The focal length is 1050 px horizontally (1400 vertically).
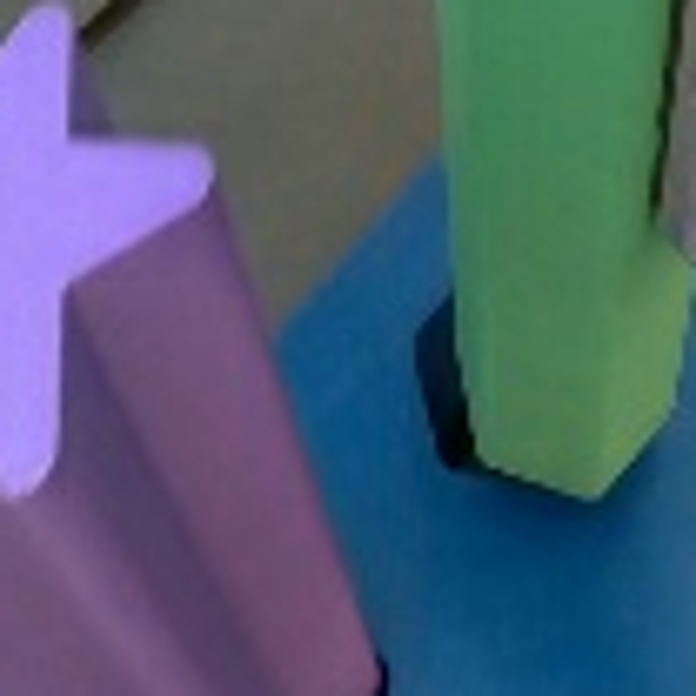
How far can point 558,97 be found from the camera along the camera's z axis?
0.448 ft

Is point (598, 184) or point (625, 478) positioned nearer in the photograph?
point (598, 184)

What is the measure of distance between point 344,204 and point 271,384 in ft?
0.578

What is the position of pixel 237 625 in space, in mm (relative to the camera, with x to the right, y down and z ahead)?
(-14, 27, 144)

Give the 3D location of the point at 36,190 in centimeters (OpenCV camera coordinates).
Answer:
(-2.9, -1.1, 10.4)

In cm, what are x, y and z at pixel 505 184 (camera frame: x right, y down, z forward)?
(2.3, -1.8, 15.0)

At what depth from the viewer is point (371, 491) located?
0.653 feet

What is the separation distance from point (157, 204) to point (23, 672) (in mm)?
53

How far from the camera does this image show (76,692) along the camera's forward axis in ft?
0.456

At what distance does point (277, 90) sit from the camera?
12.45 inches

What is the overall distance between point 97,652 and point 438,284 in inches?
3.98

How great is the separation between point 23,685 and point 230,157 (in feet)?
0.620

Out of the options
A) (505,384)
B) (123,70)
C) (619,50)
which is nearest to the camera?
(619,50)

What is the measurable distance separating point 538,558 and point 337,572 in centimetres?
5.0

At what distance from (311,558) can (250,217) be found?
16.0cm

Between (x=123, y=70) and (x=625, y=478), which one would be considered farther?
(x=123, y=70)

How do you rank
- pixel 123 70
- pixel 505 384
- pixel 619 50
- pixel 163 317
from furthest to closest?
pixel 123 70, pixel 505 384, pixel 619 50, pixel 163 317

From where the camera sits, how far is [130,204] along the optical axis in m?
0.102

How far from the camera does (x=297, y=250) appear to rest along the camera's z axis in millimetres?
289

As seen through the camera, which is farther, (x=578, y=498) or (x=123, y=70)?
(x=123, y=70)

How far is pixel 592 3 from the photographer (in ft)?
0.410

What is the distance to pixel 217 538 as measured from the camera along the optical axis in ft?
0.437

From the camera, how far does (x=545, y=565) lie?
0.611ft
